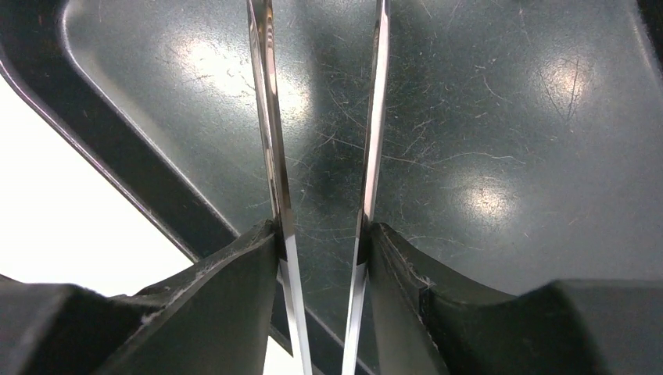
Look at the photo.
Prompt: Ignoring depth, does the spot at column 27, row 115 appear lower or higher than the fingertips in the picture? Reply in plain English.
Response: The spot at column 27, row 115 is higher in the picture.

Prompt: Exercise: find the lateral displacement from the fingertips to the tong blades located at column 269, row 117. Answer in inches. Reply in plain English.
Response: It comes to 0.8 in to the left.

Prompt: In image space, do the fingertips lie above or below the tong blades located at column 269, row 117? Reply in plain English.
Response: The fingertips appear below the tong blades located at column 269, row 117 in the picture.

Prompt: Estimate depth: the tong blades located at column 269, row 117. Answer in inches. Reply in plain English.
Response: 5.0 in or so.

